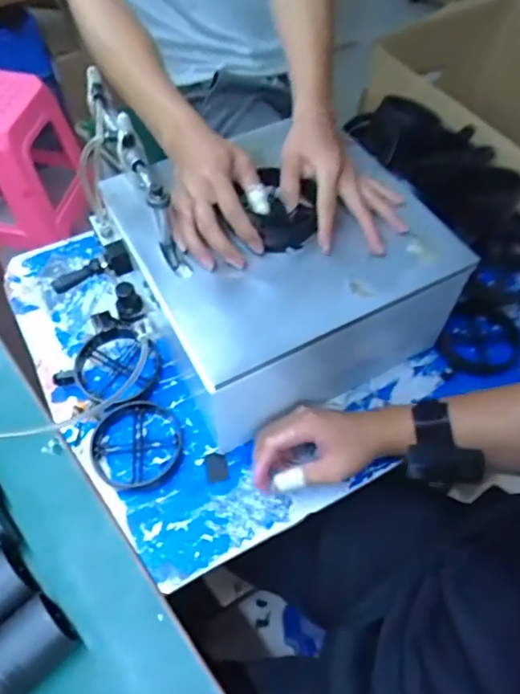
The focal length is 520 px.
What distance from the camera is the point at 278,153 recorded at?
26.73 inches

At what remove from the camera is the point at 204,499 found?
55.3 centimetres

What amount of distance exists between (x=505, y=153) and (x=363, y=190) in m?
0.371

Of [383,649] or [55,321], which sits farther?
[55,321]

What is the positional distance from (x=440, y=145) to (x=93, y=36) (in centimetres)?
48.7

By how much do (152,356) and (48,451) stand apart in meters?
0.164

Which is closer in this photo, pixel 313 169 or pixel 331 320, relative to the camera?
pixel 331 320

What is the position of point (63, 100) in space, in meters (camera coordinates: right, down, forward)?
(-0.717, -0.898, 1.898)

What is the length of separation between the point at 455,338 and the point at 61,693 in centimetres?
56.5

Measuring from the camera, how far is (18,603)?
43.9 cm

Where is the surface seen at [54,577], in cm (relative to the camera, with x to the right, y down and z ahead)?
(-19.8, 22.3, 50.2)

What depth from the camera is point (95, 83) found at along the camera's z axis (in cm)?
55.8

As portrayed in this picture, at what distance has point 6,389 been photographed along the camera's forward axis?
1.981 ft

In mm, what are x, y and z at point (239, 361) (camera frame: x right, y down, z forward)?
(-18, 12, 460)

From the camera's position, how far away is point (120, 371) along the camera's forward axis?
63.0 cm

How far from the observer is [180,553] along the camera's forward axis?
52.2cm

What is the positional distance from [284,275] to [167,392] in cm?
21.4

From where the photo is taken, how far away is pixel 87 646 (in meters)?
0.467

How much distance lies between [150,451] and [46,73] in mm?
1732

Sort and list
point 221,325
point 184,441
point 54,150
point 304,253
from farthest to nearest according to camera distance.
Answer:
point 54,150, point 184,441, point 304,253, point 221,325

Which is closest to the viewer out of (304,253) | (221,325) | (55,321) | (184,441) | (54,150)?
(221,325)

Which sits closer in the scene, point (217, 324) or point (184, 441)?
point (217, 324)

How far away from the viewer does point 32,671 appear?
416 mm
